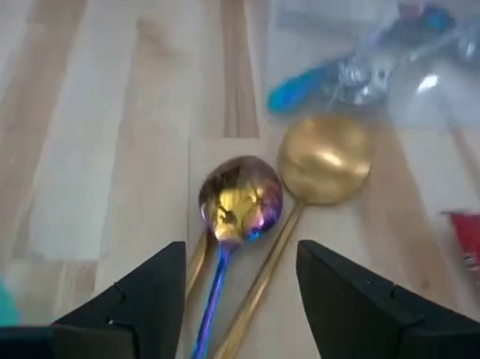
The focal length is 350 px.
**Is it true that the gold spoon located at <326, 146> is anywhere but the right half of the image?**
no

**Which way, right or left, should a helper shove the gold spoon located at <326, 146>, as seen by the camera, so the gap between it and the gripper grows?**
right

